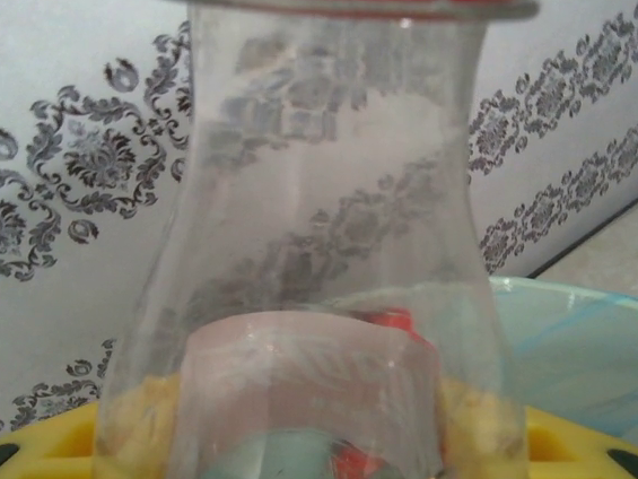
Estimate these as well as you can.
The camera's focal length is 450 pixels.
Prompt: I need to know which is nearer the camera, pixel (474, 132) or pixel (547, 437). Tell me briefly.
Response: That would be pixel (547, 437).

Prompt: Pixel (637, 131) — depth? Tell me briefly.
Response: Its depth is about 44.4 cm.

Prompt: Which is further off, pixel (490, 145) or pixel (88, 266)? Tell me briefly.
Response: Farther: pixel (490, 145)

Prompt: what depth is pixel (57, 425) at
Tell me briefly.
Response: 6.7 cm or so.

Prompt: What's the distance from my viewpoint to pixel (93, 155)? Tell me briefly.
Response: About 20.5 cm from the camera.

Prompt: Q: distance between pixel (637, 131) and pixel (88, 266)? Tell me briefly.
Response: 50.2 cm

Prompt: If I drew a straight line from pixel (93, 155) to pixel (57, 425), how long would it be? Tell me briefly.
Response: About 16.8 cm, straight-line.

